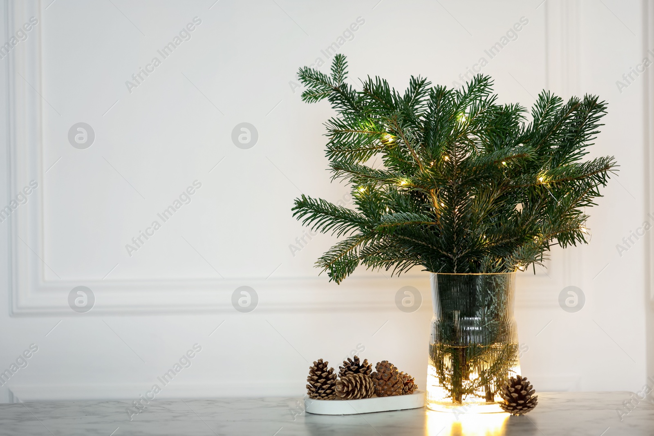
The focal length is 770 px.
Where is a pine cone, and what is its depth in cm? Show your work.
Position in the image: (518, 396)
Edges: (517, 376), (519, 414)
Size in the image = √((519 - 517)² + (414 - 376)²) = 38 px
Physical size ≈ 5.5 cm
Depth = focal length · physical size / size in the image = 770 · 5.5 / 38 = 111.4 cm
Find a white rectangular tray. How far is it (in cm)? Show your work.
Position in the image: (364, 405)
Edges: (304, 408), (423, 401)
Size in the image = √((423 - 304)² + (408 - 401)²) = 119 px
Physical size ≈ 17.8 cm
Depth = focal length · physical size / size in the image = 770 · 17.8 / 119 = 115.2 cm
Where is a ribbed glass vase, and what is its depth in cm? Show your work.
Position in the image: (471, 342)
Edges: (464, 412), (478, 274)
Size in the image = √((478 - 464)² + (412 - 274)²) = 139 px
Physical size ≈ 20.0 cm
Depth = focal length · physical size / size in the image = 770 · 20.0 / 139 = 110.8 cm
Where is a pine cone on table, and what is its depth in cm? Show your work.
Position in the image: (354, 387)
Edges: (334, 389), (374, 385)
Size in the image = √((374 - 334)² + (389 - 385)²) = 40 px
Physical size ≈ 6.0 cm
Depth = focal length · physical size / size in the image = 770 · 6.0 / 40 = 115.5 cm
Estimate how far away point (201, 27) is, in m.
1.402
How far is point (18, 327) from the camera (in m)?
1.373
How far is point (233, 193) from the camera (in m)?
1.395
